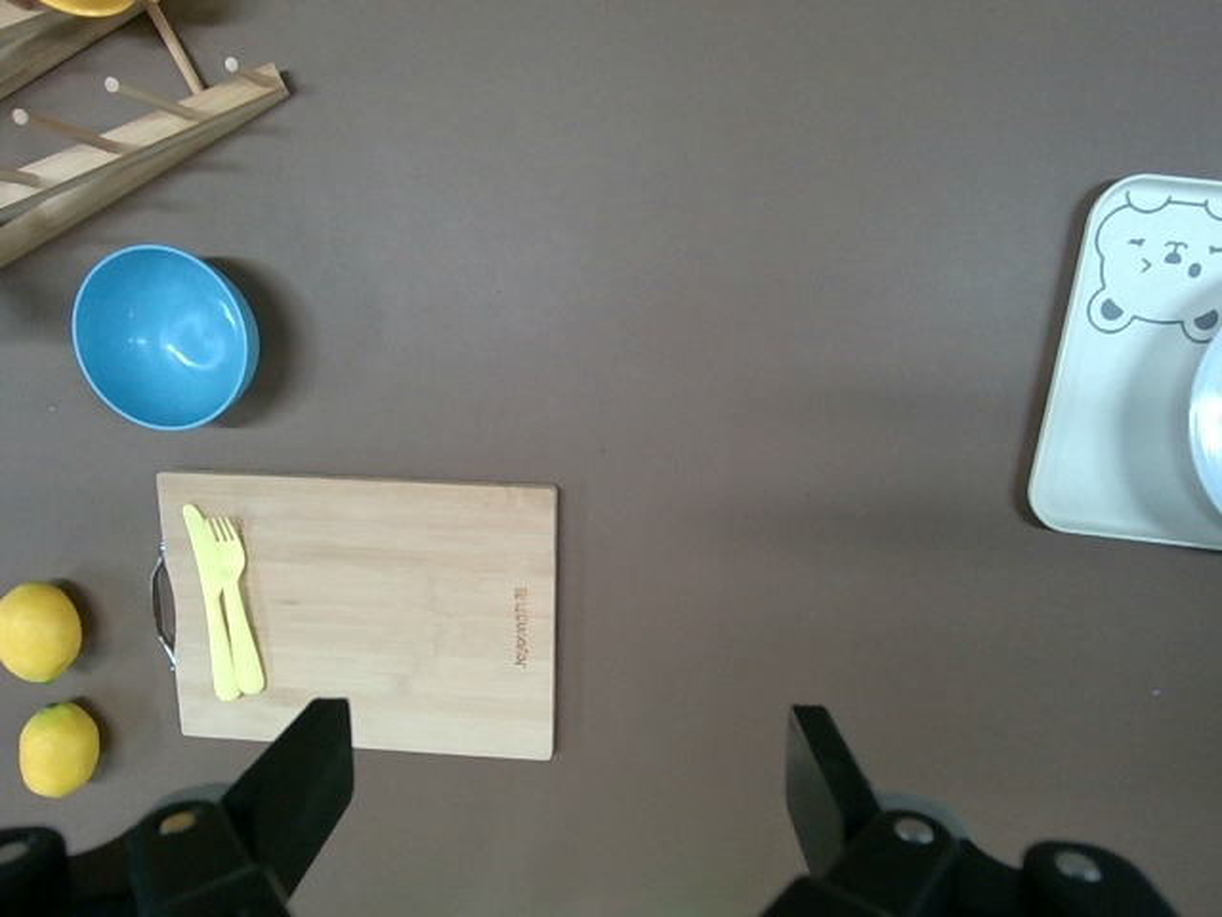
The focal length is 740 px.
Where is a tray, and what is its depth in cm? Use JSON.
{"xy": [1114, 476], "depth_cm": 57.2}
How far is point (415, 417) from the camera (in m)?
0.59
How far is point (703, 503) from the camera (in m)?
0.60
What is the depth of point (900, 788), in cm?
63.5
